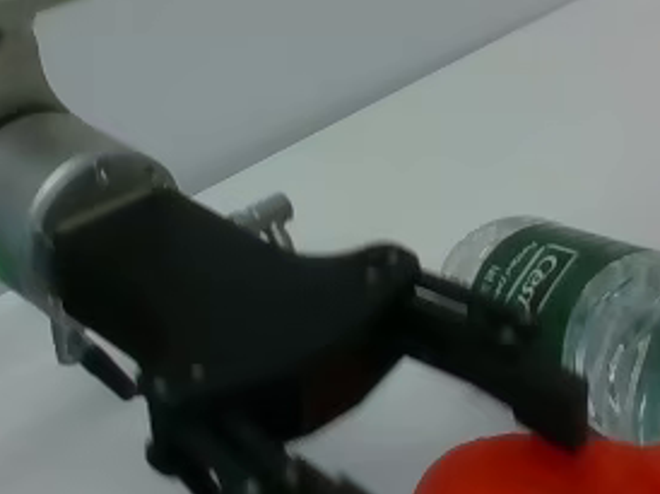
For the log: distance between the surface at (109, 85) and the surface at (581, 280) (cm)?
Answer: It comes to 46.1cm.
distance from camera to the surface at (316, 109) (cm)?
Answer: It's 89.9cm away.
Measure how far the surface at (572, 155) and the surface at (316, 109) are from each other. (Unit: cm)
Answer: About 23.6cm apart.
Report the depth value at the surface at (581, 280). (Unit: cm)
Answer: It's 45.3cm away.
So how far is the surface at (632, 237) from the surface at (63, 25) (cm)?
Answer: Close to 38.2cm.
